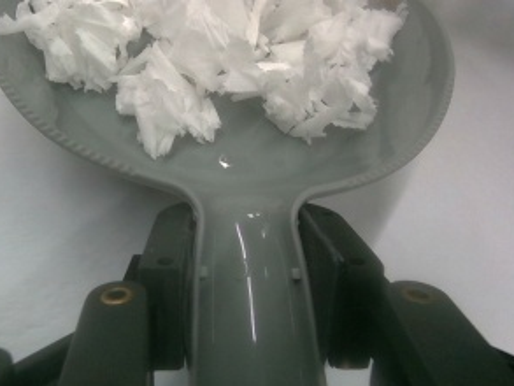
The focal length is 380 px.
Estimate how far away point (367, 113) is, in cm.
14.2
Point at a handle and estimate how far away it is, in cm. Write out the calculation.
Position in the image: (253, 355)
Opposite edges: (192, 308), (311, 308)
Apparent size = 311 - 192 = 119 px
True size: about 2.6 cm
Depth = focal length * true size / apparent size = 380 * 2.6 / 119 = 8.3 cm
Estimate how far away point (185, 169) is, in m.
0.14
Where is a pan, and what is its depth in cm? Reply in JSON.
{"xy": [246, 178], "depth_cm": 13.8}
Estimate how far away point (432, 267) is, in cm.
16.5
